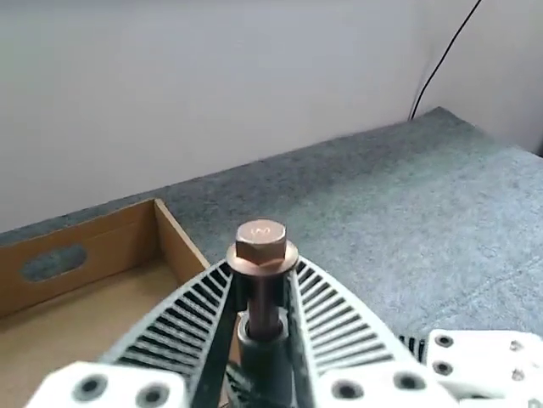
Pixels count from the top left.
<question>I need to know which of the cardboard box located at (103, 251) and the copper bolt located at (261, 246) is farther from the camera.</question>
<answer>the cardboard box</answer>
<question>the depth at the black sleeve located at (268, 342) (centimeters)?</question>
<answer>12.1 cm</answer>
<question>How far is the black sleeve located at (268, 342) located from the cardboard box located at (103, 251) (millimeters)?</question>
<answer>238 mm</answer>
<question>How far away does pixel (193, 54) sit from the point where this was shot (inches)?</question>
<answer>15.7 in</answer>
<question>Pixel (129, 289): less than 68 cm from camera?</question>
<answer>yes</answer>
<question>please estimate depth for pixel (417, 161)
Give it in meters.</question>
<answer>0.514 m</answer>
